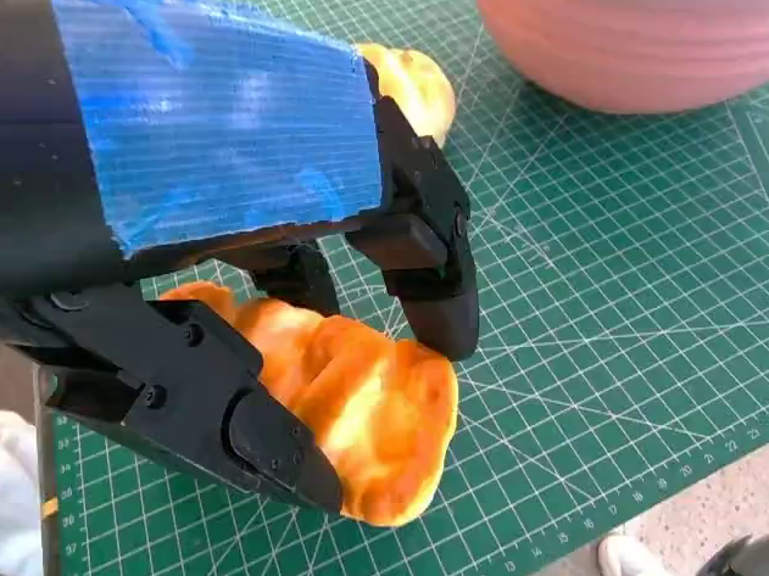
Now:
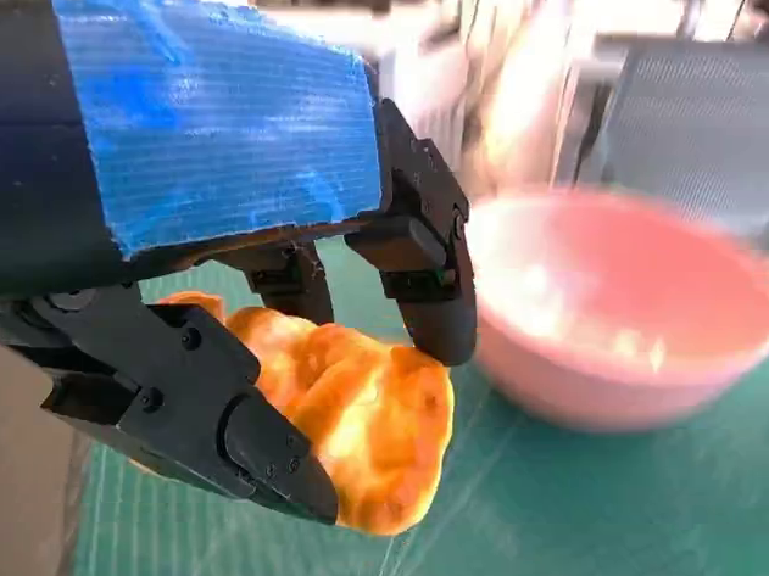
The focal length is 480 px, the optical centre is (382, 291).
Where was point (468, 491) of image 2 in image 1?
[496, 205]
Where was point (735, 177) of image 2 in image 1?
out of view
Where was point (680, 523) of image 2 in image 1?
[759, 212]
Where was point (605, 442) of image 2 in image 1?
[664, 139]
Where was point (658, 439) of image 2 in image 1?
[734, 128]
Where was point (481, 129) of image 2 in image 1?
out of view
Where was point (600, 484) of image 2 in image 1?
[658, 182]
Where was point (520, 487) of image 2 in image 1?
[560, 195]
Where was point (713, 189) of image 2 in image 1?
out of view
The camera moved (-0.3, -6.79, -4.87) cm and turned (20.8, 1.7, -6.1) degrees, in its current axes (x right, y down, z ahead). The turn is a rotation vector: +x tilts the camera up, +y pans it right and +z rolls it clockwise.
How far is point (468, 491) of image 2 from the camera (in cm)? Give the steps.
In image 1: (496, 205)
Lens distortion: small
With the camera's turn undone = (496, 205) rotated by (-20.8, -1.7, 6.1) degrees = (481, 393)
Parallax in y = 393 − 491 = -98 px
Pixels from centre = 393 − 291 = 102 px
Depth = (focal length × move down − pixels from centre × move ahead) ÷ parallax = (480 × (-6.79) − 102 × (-4.87)) ÷ (-98) = (-3259.2 − (-496.74)) ÷ (-98) = -2762.46 ÷ (-98) = 28.2 cm
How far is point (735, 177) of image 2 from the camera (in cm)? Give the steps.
In image 1: out of view, so can't triangulate
Depth by eye ≈ 99.5 cm
